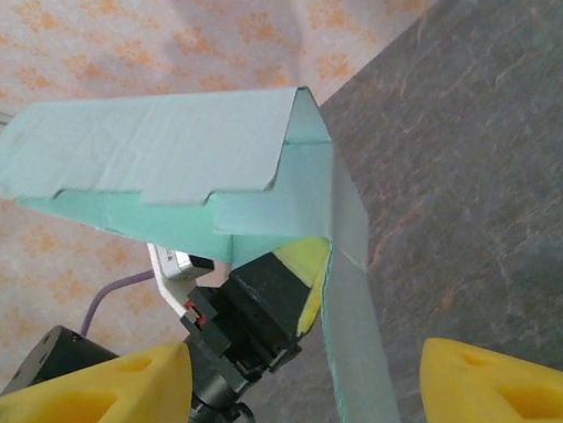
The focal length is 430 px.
<question>What depth does the camera see pixel (x=156, y=39) at?</question>
<answer>0.586 m</answer>
<question>How far do you reckon pixel (x=31, y=321) is from pixel (x=160, y=34)?</question>
<answer>0.503 m</answer>
<question>is pixel (x=301, y=7) more distant from the lens than pixel (x=478, y=113)
True or false?</question>
<answer>true</answer>
<question>Tell which is farther away: pixel (x=31, y=321) or pixel (x=304, y=341).</question>
<answer>pixel (x=31, y=321)</answer>
<question>Please report the distance between the lens and pixel (x=193, y=312).</question>
<answer>0.279 m</answer>
<question>Please estimate how far pixel (x=304, y=341) lies from pixel (x=301, y=7).</question>
<answer>0.424 m</answer>
